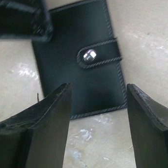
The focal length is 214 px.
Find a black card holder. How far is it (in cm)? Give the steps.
Pixel: (85, 74)
Edge pixels: (66, 5), (91, 115)
Size in the image = √((91 - 66)² + (115 - 5)²) = 113 px
True size ≈ 10.7 cm
Depth = focal length · true size / size in the image = 214 · 10.7 / 113 = 20.3 cm
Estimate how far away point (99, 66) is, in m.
0.198
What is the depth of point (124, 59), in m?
0.208
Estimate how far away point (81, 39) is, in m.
0.199
